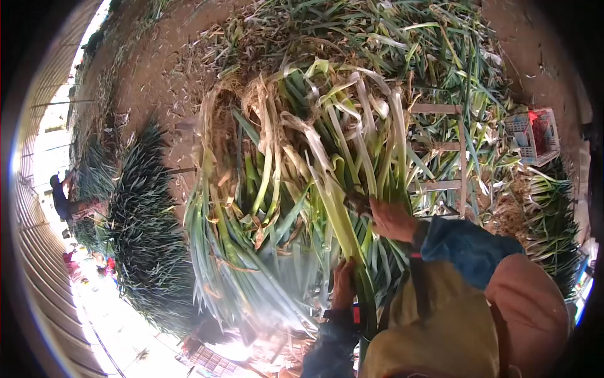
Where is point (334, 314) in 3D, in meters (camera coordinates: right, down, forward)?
(0.057, 0.273, 0.376)

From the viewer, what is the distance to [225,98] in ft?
1.865

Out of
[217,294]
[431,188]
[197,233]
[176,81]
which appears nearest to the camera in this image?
[197,233]

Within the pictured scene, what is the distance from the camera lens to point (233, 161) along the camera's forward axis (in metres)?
0.584

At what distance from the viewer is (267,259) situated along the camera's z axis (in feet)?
1.999

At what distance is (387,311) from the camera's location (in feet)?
1.392

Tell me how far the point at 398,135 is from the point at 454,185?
41.2cm

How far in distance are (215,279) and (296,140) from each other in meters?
0.569

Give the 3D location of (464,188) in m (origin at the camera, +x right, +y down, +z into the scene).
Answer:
(0.720, -0.027, 0.687)

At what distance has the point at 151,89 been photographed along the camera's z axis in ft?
4.139

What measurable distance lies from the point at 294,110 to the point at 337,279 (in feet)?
1.717

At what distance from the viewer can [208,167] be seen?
0.525 meters

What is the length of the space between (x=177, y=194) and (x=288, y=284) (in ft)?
4.317

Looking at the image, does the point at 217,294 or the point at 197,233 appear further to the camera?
the point at 217,294

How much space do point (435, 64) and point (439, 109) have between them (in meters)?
0.326

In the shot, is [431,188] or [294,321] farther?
[431,188]

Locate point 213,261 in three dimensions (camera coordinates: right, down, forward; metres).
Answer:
(-0.326, 0.226, 0.570)

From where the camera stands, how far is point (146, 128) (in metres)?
1.314

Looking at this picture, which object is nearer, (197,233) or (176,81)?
(197,233)

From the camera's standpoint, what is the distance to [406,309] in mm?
354

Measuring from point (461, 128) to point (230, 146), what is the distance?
940 millimetres

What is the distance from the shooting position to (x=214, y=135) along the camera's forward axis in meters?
0.544

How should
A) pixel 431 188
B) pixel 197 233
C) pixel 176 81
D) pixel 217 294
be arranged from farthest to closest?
1. pixel 176 81
2. pixel 431 188
3. pixel 217 294
4. pixel 197 233
